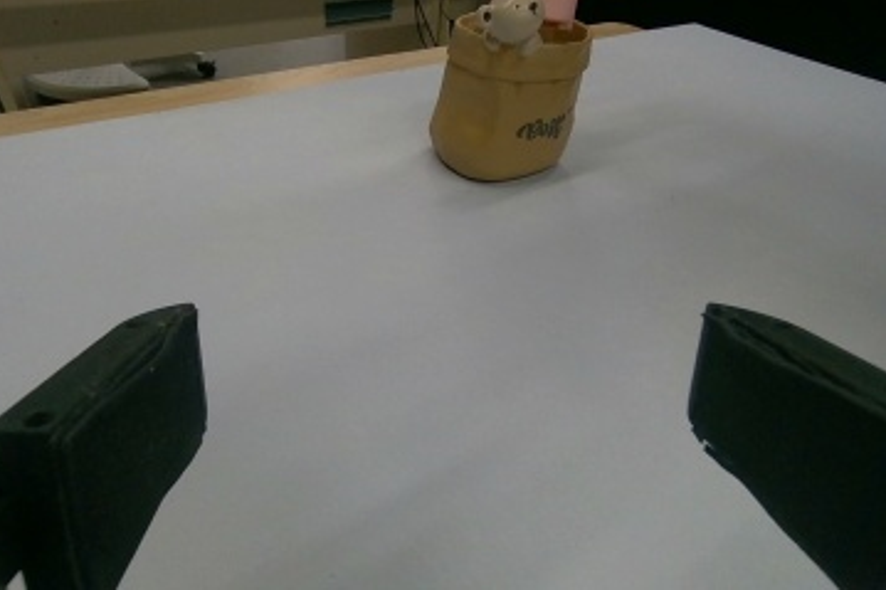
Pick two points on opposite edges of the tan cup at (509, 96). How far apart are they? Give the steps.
Physical size ~ 7.5 cm
Edges: (443, 80), (572, 112)
Size in the image = sqrt((572 - 443)**2 + (112 - 80)**2) = 133 px
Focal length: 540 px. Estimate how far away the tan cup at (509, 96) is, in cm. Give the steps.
Distance = focal length * physical size / size in the image = 540 * 7.5 / 133 = 30.5 cm
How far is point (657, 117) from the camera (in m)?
0.402
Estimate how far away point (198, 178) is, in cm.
30.6
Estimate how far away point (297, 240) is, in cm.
26.6
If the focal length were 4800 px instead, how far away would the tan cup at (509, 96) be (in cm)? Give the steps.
Distance = focal length * physical size / size in the image = 4800 * 7.5 / 133 = 270.7 cm
